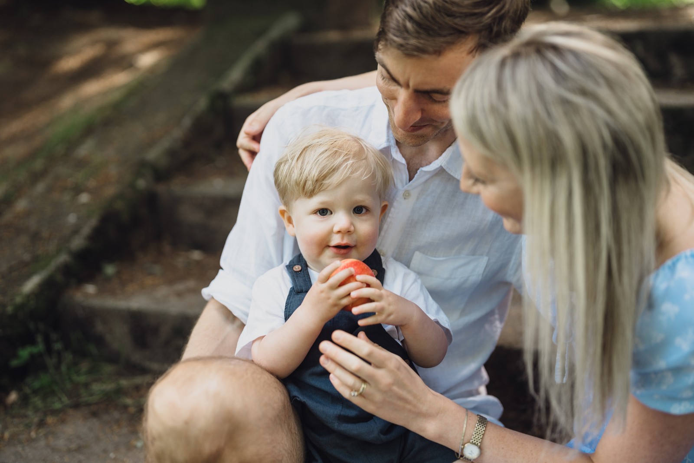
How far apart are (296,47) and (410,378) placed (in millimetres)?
2855

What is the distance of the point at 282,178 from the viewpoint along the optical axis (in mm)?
1686

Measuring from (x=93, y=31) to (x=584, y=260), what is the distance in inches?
181

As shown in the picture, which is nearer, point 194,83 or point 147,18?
point 194,83

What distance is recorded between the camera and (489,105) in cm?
112

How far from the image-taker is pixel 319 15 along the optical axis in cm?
407

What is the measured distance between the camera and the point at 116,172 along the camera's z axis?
3094 millimetres

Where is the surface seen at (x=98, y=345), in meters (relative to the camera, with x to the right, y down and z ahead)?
(-1.10, 0.50, 2.71)

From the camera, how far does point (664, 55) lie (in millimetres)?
3229

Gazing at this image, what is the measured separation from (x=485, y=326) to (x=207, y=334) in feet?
2.91

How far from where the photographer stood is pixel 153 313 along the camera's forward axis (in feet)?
8.45

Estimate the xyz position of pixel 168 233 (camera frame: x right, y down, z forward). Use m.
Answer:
(-0.92, 0.01, 3.16)

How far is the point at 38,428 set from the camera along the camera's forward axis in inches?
91.9

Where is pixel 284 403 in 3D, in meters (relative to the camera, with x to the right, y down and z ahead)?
(-0.15, 0.43, 1.52)

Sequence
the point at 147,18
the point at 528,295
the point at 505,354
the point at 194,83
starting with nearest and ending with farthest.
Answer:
1. the point at 528,295
2. the point at 505,354
3. the point at 194,83
4. the point at 147,18

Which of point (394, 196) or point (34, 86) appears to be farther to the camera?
point (34, 86)

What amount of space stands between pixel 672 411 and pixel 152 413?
44.2 inches

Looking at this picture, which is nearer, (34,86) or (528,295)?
(528,295)

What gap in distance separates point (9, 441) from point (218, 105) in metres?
1.98

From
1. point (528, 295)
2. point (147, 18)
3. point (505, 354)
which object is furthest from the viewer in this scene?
point (147, 18)

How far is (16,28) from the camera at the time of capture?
469 cm

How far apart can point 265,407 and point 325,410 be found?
19cm

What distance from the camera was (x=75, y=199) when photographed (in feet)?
9.80
